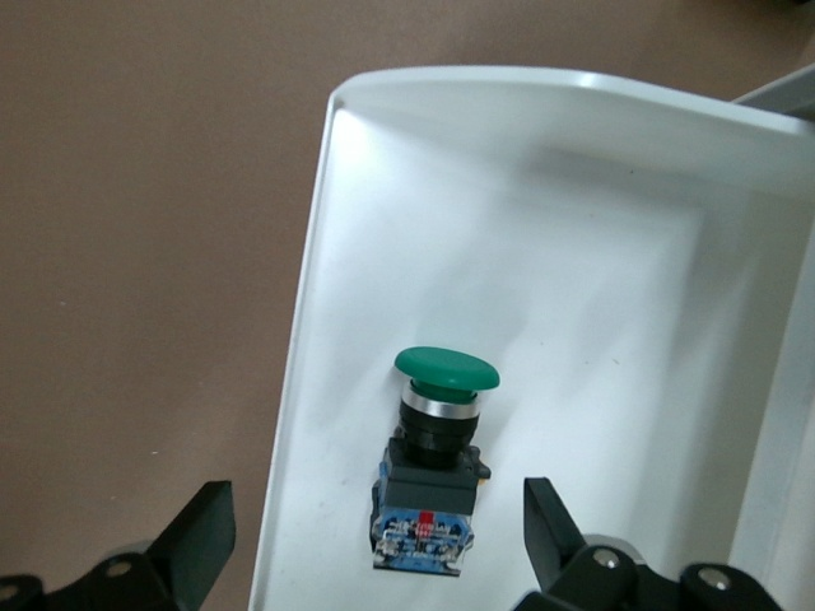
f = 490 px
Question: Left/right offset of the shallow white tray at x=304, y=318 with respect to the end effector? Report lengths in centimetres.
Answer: 3.0 centimeters to the left.

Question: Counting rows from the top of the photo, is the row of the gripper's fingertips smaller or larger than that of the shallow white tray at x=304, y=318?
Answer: Larger.

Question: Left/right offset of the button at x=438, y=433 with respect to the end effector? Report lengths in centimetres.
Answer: 2.1 centimeters to the right.

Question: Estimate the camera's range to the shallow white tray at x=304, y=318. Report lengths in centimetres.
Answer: Around 19.2 centimeters.

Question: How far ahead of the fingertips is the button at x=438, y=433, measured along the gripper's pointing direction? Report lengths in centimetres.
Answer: Around 1.2 centimeters.

